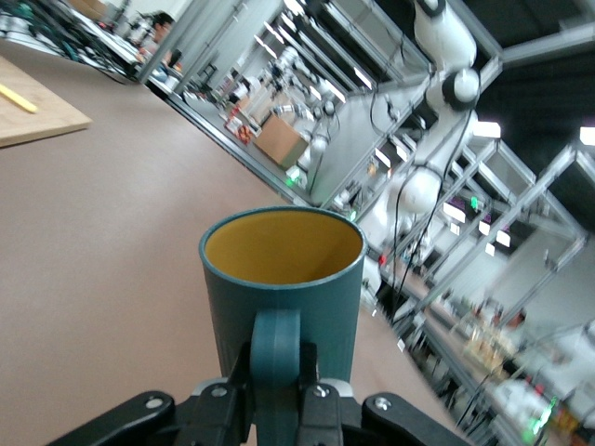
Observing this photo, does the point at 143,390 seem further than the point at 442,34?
No

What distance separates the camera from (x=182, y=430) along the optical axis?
9.2 cm

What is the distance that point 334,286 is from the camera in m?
0.141

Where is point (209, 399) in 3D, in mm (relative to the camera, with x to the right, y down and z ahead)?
(-28, 54, 112)

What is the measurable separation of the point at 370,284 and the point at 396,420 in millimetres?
1059

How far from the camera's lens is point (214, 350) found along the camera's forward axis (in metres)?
0.399

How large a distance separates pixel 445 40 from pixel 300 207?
1014mm

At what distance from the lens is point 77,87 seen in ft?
2.788

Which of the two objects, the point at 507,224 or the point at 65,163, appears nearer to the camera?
the point at 65,163

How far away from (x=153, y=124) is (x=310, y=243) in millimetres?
1055

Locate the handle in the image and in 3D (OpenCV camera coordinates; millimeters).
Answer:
[276,358], at (-8, 44, 121)

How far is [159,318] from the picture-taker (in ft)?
1.242

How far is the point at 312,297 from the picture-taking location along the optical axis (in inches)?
5.41

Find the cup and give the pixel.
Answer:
(284, 279)

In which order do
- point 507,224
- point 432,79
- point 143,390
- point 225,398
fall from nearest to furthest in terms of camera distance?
point 225,398, point 143,390, point 432,79, point 507,224

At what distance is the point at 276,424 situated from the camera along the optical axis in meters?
0.133

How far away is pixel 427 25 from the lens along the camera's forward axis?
96.2 centimetres

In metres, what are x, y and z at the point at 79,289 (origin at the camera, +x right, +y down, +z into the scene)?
(-0.204, 0.058, 0.330)

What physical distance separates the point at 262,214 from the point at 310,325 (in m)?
0.073
